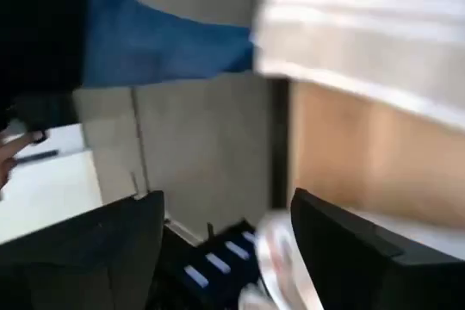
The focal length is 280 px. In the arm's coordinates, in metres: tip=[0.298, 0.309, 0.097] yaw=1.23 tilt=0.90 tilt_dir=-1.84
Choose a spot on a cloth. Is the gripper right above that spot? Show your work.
Cloth: pixel (387, 50)
Going straight down, the gripper lands at: (349, 146)
Error right in the image ≈ 0.008 m
Error up in the image ≈ 0.054 m
Image right, in the arm's axes = (cos(yaw), sin(yaw)) = (cos(1.23), sin(1.23)) = (0.334, 0.942)
Image up, in the arm's axes = (-sin(yaw), cos(yaw)) = (-0.942, 0.334)
Move = error right × image right + error up × image up = 0.008 × (0.334, 0.942) + 0.054 × (-0.942, 0.334) = (-0.048, 0.026) m
Target = tip + move = (0.298, 0.309) + (-0.048, 0.026) = (0.250, 0.335) m
Distance to move = √((-0.048)² + 0.026²) = 0.055 m
Lined up (within 0.02 m)? 0.055 ≥ 0.02, so no
